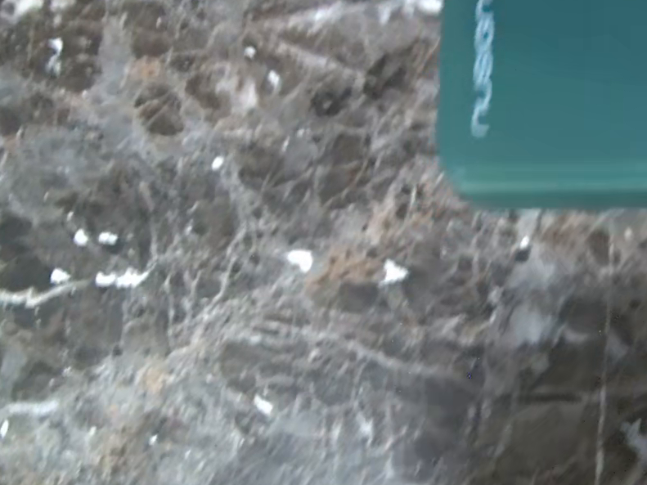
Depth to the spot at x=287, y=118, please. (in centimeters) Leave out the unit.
18.1
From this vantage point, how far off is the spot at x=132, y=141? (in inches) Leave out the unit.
8.0
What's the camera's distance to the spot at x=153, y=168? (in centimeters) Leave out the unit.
19.9
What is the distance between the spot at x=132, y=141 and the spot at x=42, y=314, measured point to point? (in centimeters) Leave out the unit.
5.7
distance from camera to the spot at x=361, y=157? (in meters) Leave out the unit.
0.167
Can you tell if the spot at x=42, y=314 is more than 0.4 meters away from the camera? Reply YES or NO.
NO
